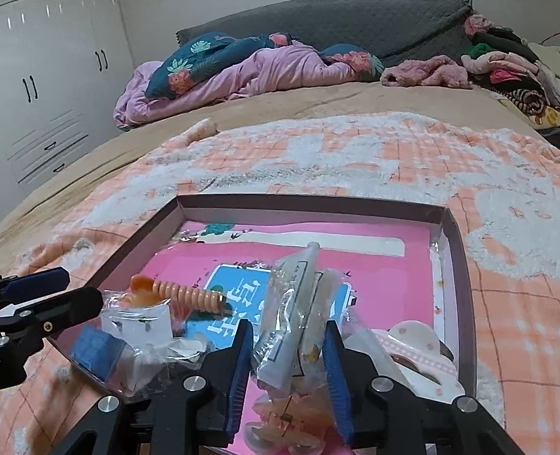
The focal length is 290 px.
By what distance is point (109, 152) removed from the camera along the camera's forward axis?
1050 mm

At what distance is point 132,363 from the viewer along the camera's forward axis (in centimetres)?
15.6

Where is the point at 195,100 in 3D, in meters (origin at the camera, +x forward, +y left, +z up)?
(1.349, 0.436, 0.669)

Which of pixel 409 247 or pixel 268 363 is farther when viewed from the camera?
pixel 409 247

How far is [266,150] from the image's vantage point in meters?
0.528

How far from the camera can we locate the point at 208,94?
1.338m

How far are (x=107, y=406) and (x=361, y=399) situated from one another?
0.073 metres

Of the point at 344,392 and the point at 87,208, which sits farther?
the point at 87,208

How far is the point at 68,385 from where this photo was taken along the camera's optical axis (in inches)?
6.68

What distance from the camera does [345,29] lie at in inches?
59.96

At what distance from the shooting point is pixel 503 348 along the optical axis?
0.449 feet

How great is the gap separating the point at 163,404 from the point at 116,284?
23.3 cm

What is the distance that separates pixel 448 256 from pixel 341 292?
0.095m

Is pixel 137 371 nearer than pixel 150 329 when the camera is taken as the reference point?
Yes

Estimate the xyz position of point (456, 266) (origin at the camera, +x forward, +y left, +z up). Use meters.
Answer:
(0.185, -0.132, -0.026)

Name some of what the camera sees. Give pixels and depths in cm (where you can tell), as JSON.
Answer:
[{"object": "white bow clip", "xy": [420, 353], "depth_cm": 12.2}, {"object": "orange-and-white checked blanket", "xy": [547, 324]}, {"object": "box", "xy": [460, 278], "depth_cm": 17.0}, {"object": "clear plastic packet", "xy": [296, 324]}, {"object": "white wardrobe", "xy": [7, 105]}]

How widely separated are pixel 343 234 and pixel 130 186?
1.506ft

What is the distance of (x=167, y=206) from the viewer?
324 millimetres
